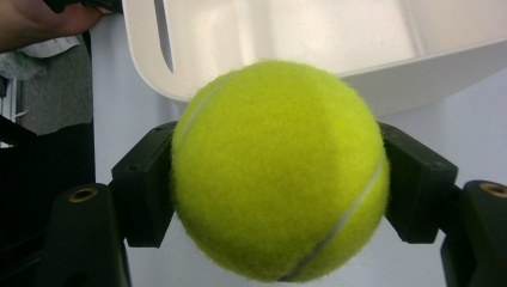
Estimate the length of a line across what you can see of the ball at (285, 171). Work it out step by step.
Real size: about 6.5 cm
Edge pixels: (171, 171), (389, 171)
Apparent size = 389 - 171 = 218 px
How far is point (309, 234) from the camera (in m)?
0.063
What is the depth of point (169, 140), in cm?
8.8
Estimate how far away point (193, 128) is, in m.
0.075
